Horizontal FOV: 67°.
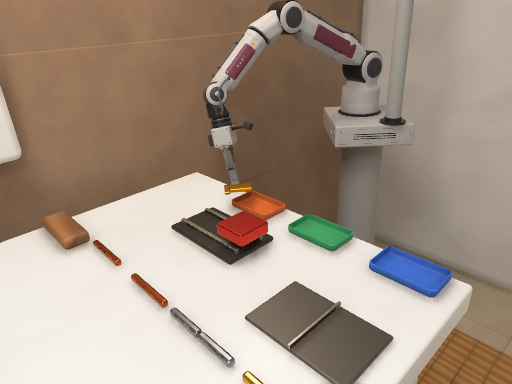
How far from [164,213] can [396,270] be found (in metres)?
0.579

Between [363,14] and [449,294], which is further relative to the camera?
[363,14]

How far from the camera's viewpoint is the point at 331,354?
1.835 feet

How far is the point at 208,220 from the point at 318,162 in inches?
47.10

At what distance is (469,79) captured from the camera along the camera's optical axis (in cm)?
167.4

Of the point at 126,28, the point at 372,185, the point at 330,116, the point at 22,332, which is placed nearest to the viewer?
the point at 22,332

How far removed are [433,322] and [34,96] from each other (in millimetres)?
1072

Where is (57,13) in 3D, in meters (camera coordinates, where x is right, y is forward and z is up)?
(-0.521, 1.009, 0.468)

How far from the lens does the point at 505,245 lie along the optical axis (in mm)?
1792

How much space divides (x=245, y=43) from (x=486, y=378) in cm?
143.1

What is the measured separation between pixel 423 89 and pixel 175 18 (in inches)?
47.75

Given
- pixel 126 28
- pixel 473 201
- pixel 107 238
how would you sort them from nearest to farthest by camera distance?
pixel 107 238, pixel 126 28, pixel 473 201

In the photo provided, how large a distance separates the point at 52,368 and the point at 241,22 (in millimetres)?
1260

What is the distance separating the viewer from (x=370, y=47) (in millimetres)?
1954

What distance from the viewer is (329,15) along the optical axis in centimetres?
175.6

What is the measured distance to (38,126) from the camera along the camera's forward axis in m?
1.052

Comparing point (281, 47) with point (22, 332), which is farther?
point (281, 47)

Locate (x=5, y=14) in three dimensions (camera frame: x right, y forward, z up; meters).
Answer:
(-0.608, 0.934, 0.431)

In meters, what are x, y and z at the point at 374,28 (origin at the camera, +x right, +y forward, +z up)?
(0.588, 1.907, 0.811)

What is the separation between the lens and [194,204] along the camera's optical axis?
3.410 ft

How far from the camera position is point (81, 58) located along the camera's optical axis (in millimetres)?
1080

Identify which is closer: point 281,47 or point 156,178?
point 156,178

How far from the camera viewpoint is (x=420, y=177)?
1988mm
